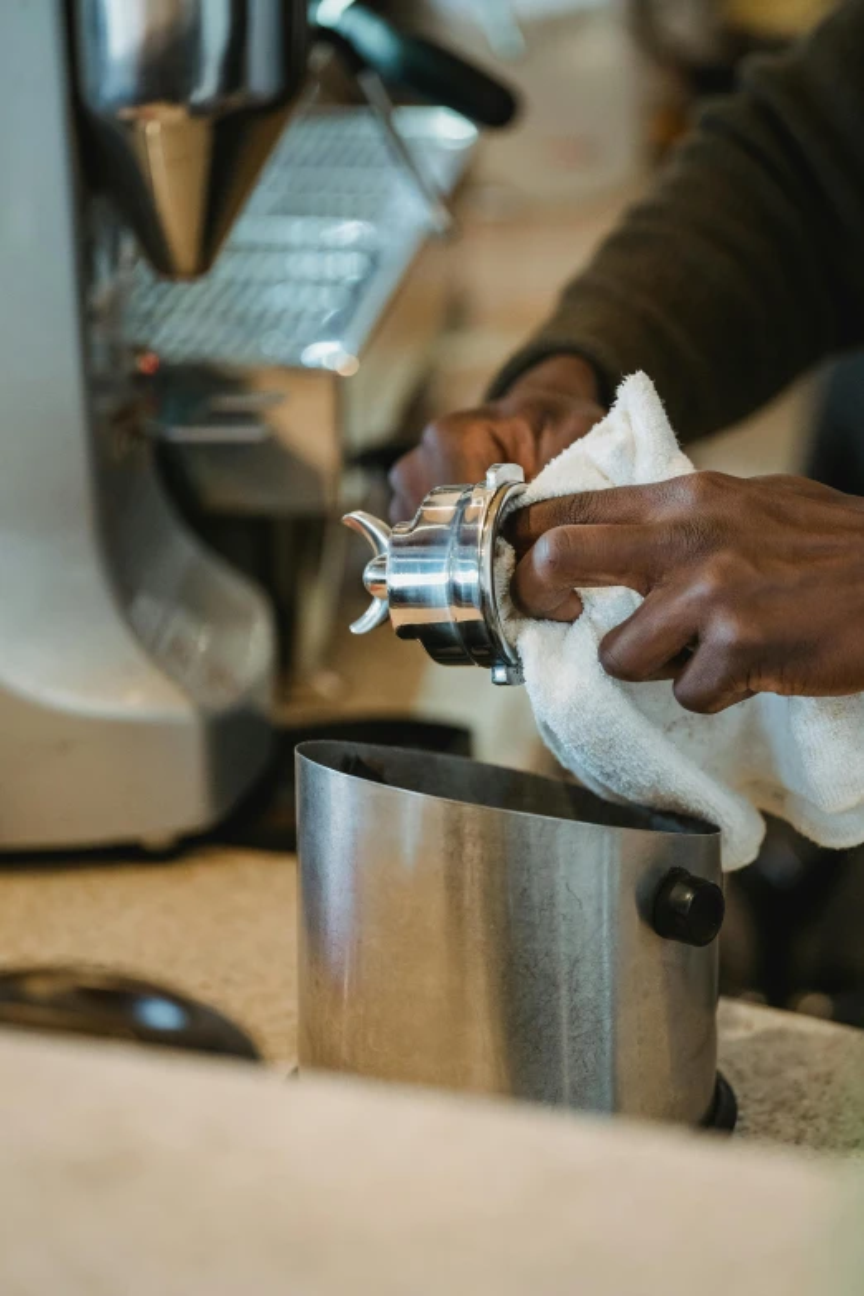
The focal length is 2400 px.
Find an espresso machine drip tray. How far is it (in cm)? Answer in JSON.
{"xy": [310, 247], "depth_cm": 153.5}
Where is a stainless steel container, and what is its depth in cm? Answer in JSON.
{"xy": [505, 934], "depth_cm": 84.2}
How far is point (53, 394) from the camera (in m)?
1.159
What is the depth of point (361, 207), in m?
1.604
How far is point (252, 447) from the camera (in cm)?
134.4
